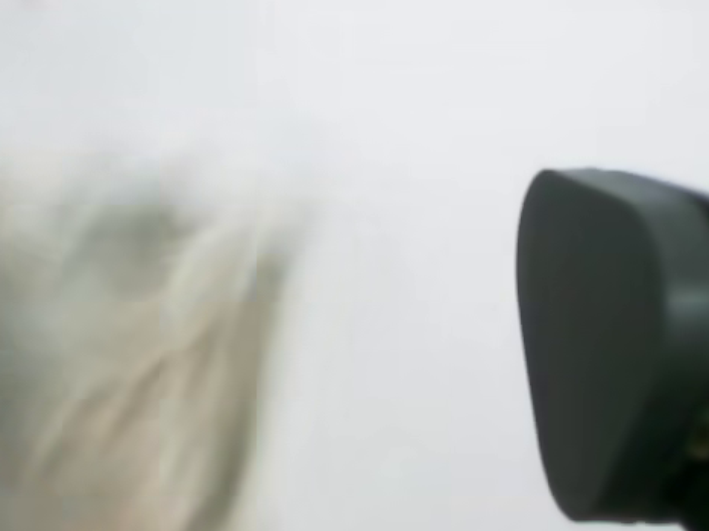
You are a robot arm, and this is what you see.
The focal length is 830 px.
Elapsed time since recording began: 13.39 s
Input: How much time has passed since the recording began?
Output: 13.39 seconds have passed since the recording began.
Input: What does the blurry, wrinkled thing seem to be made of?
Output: Fabric, by the look of it
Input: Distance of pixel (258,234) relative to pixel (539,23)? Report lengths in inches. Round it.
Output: 5 inches.
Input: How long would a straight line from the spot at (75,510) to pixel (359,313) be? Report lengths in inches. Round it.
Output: 5 inches.
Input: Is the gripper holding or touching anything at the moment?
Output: No, the gripper doesn't appear to be holding or touching anything.
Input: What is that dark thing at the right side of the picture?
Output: It looks like a dark grey or black finger of the gripper.
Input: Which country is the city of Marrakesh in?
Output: Morocco
